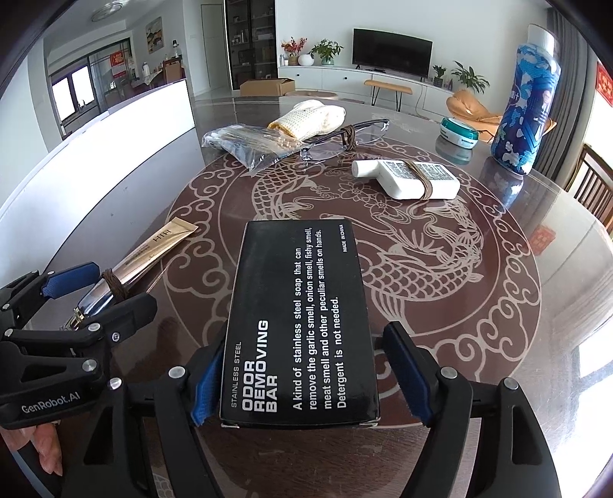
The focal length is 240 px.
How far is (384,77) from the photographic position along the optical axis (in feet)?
6.209

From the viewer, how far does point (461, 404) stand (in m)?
0.052

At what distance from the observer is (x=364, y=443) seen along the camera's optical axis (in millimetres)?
86

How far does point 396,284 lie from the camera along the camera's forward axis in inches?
5.63

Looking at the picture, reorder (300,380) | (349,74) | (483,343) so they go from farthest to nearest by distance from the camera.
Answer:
(349,74) → (483,343) → (300,380)

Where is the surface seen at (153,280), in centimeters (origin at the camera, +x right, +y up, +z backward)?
(-11.4, -1.3, -14.3)

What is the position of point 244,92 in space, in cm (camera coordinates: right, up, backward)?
(-81.8, 208.6, -224.9)

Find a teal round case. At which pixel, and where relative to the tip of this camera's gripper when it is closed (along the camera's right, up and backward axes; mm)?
[459,130], offset (248, 258, -161)

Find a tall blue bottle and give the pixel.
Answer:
(525,107)

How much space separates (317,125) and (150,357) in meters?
0.287

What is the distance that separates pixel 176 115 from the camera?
0.281 metres

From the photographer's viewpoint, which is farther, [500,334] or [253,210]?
[253,210]

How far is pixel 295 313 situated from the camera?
99mm

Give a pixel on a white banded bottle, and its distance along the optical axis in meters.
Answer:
(406,178), 0.186 meters

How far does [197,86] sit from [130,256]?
4.634 meters

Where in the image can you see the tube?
[153, 253]

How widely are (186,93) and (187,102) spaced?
0.058 ft

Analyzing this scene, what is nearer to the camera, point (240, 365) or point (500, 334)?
point (240, 365)

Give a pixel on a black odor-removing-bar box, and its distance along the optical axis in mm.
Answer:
(299, 318), 97 mm

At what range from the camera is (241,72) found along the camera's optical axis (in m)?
2.389

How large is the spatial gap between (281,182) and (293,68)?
2973mm

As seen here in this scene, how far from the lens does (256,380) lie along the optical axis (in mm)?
79
